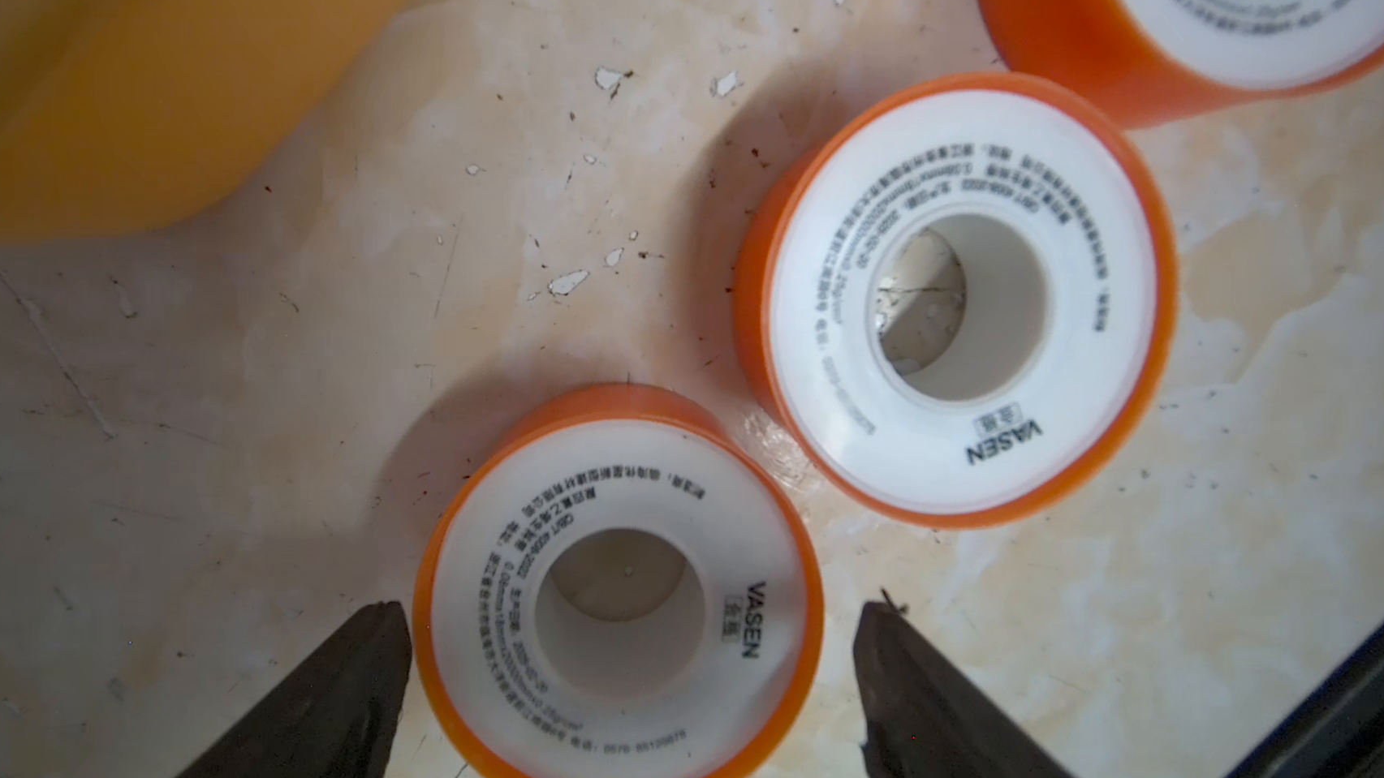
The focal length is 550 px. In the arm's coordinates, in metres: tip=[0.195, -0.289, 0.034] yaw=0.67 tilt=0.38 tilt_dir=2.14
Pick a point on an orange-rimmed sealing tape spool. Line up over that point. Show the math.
Orange-rimmed sealing tape spool: at (620, 604)
Spot straight below the gripper: (614, 572)
Error right in the picture ~ 0.001 m
Error up in the picture ~ -0.007 m
Picture right, in the arm's axes = (cos(yaw), sin(yaw)) = (cos(0.67), sin(0.67)) = (0.784, 0.621)
Picture up, in the arm's axes = (-sin(yaw), cos(yaw)) = (-0.621, 0.784)
Move = error right * picture right + error up * picture up = 0.001 * (0.784, 0.621) + (-0.007) * (-0.621, 0.784) = (0.005, -0.005) m
New position = tip + move = (0.195, -0.289) + (0.005, -0.005) = (0.200, -0.294) m
Distance to move = sqrt(0.005**2 + (-0.005)**2) = 0.007 m
Already lined up (within 0.02 m)? 0.007 < 0.02, so yes
